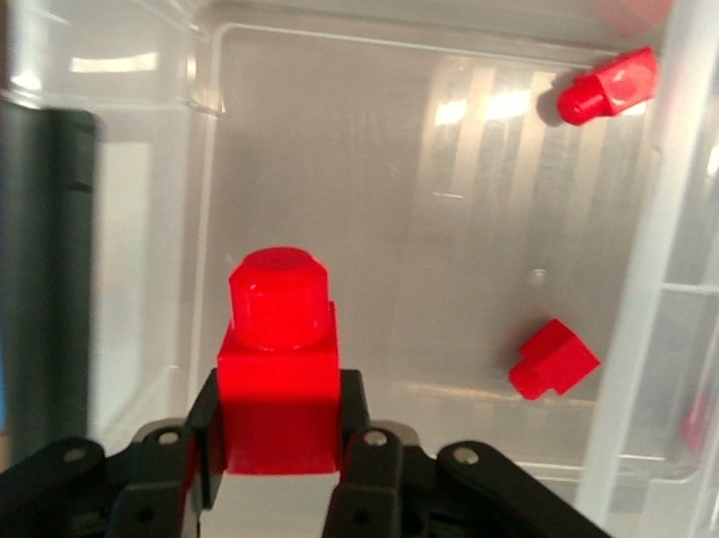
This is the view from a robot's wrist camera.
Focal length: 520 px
Which way in the image would the red block near (278, 359) need to slide to cover the black clip near (45, 272), right or left?

left

If the items were listed from top to bottom as they appear in the image, would the black clip near (45, 272) come after the red block near (278, 359)?

no

By the rule that equal-sized things look smaller with distance, which of two equal-sized objects at these positions would seem largest, the black clip near (45, 272) or the red block near (278, 359)?

the red block

The black clip near (45, 272) should sit in the middle of the final image. Adding canvas is not allowed, only trimming: which side, left or right?

right

